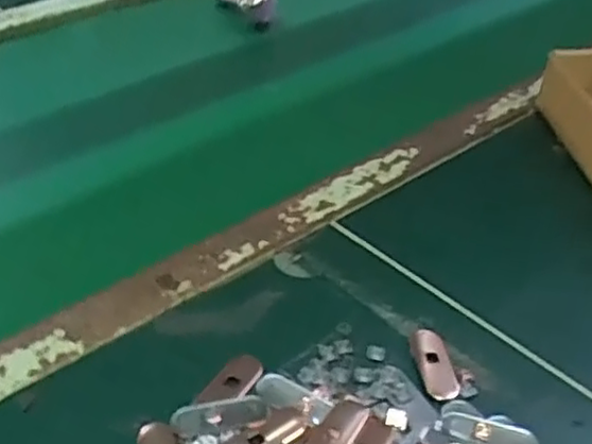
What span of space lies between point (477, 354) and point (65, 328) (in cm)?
24.0

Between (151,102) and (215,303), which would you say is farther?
(151,102)

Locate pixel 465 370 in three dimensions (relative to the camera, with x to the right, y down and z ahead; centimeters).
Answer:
(9.5, 8.3, 41.5)

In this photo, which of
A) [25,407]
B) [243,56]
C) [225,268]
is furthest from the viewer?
[243,56]

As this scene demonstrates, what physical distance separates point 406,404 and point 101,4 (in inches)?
23.10

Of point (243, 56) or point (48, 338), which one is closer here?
point (48, 338)

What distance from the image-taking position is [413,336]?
427mm

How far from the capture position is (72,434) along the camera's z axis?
1.216ft

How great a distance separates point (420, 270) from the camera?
48.6cm

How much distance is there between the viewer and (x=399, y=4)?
3.142ft

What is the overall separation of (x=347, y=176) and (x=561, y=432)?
0.825 ft

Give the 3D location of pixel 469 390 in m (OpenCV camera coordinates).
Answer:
(0.095, 0.092, 0.404)

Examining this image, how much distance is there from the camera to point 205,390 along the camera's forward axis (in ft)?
1.294

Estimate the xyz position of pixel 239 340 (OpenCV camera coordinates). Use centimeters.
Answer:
(-3.4, 7.0, 43.6)

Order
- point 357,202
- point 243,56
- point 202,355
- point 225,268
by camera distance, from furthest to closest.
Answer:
point 243,56 → point 357,202 → point 225,268 → point 202,355

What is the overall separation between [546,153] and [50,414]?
1.438 ft

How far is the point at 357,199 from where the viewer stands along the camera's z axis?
0.546 meters

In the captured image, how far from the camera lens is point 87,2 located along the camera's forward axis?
0.805 meters

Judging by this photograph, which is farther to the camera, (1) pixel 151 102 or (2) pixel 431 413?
(1) pixel 151 102

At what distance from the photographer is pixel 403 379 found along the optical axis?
1.328ft

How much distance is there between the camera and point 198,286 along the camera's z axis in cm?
46.7

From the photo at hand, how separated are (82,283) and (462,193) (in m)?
0.308

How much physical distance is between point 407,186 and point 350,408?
227 mm
